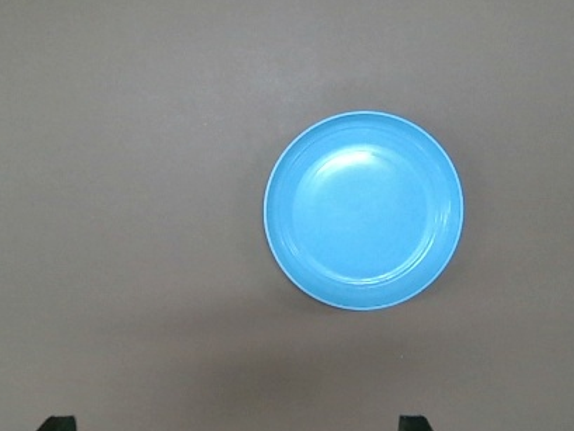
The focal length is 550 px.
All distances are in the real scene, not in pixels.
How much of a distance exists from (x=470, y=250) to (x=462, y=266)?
18 mm

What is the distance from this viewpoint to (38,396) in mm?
573

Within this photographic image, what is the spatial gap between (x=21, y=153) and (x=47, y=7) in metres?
0.15

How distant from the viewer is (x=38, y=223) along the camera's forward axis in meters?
0.56

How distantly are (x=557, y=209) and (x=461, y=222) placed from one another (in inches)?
4.40

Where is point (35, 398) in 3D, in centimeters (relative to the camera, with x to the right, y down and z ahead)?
(-27.1, 19.7, 57.3)

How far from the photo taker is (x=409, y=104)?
557 mm

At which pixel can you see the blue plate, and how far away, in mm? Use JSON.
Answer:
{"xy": [364, 209], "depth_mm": 557}

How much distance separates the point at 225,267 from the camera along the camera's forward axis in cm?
56.6

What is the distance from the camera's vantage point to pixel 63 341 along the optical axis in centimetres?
56.9

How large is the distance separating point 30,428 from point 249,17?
1.620ft

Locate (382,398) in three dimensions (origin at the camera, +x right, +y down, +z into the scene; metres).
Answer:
(0.101, 0.194, 0.577)

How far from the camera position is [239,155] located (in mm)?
558

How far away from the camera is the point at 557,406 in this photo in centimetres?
58.0

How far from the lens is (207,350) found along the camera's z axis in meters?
0.57
